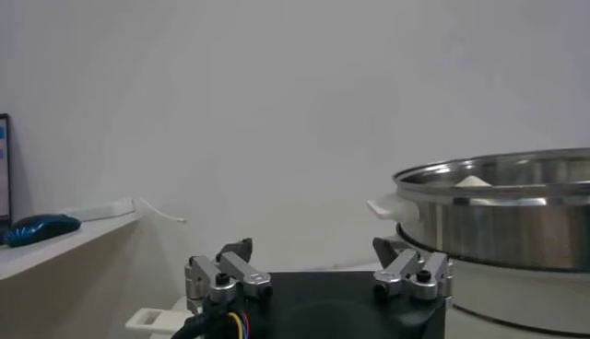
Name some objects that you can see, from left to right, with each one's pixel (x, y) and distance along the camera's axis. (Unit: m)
1. laptop screen: [5, 193]; 0.632 m
2. blue computer mouse: [31, 229]; 0.446 m
3. white plastic handle: [146, 321]; 0.407 m
4. white plastic handle: [392, 206]; 0.353 m
5. stainless steel steamer pot: [515, 227]; 0.255 m

